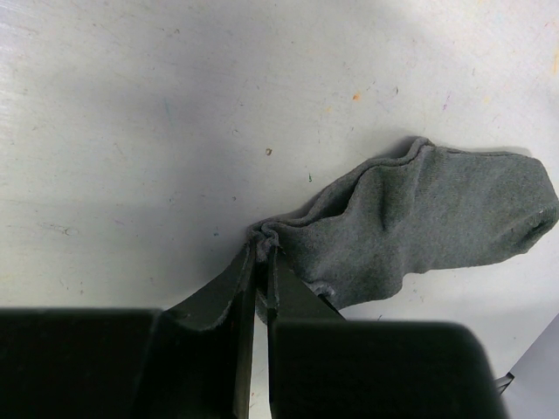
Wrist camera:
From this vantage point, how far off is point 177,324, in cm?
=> 4.1 cm.
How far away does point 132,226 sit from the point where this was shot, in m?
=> 0.123 m.
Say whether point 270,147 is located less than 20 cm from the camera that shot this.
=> Yes.
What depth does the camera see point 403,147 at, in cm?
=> 16.8 cm.
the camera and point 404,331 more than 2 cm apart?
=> Yes.
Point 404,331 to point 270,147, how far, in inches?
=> 4.2 in.
